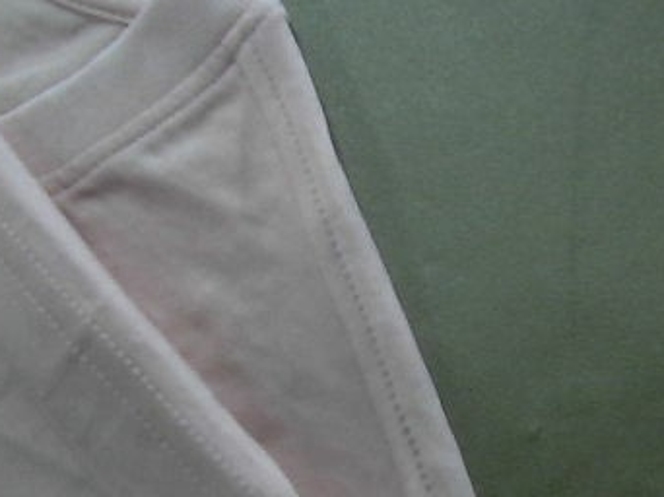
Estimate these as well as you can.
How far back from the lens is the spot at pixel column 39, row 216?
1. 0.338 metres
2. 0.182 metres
2
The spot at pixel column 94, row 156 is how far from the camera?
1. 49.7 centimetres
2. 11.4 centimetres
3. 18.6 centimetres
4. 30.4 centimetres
3
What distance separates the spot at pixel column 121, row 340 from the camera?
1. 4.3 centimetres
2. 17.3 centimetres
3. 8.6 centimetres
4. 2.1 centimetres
2
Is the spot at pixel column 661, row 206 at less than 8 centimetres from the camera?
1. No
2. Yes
1
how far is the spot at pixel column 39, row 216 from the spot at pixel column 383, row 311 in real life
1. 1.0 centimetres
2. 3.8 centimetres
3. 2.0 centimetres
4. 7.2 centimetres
4
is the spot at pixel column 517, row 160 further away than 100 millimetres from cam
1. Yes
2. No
1
